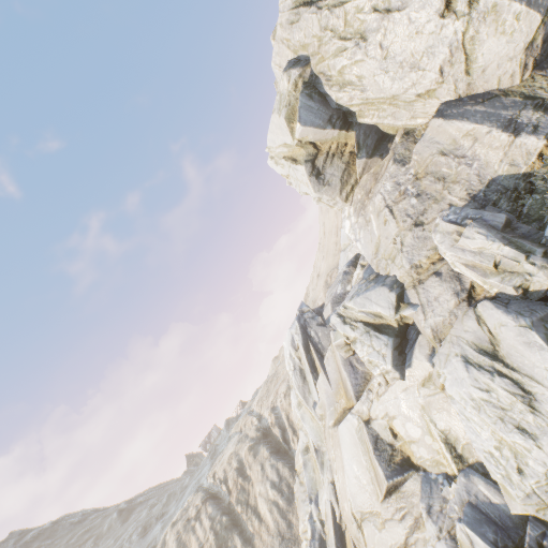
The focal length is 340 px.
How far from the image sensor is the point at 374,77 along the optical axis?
55.5 ft

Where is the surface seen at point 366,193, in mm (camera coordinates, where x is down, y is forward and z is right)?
(-5217, 21930, 5856)

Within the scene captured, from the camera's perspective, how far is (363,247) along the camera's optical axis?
21649 mm

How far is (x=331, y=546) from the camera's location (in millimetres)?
19647

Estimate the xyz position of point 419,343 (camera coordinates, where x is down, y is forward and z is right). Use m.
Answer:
(3.08, 16.30, 6.60)

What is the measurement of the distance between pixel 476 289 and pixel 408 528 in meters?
10.4

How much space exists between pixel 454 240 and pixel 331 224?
152ft

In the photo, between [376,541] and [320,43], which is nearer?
[376,541]

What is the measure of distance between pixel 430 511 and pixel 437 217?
11.8 m

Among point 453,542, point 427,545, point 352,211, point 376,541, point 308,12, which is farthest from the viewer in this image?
point 352,211

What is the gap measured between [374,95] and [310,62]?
5289 mm

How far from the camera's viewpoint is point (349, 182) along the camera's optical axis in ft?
75.5

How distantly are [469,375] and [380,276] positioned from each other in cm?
754

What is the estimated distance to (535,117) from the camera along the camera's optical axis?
42.0ft

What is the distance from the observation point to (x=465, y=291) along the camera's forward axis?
14.2 meters

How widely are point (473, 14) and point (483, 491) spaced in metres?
17.3

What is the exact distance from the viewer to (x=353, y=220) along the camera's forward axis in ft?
76.4

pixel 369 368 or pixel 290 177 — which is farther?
pixel 290 177

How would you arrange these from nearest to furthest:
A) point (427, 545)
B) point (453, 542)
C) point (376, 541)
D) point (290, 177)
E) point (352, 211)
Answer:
point (453, 542) < point (427, 545) < point (376, 541) < point (352, 211) < point (290, 177)

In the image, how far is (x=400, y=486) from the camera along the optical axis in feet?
52.8

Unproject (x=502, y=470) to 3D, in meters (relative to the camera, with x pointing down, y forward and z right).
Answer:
(5.79, 11.14, 6.79)

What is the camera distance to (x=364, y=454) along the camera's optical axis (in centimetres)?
1829

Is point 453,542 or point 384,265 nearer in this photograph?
point 453,542
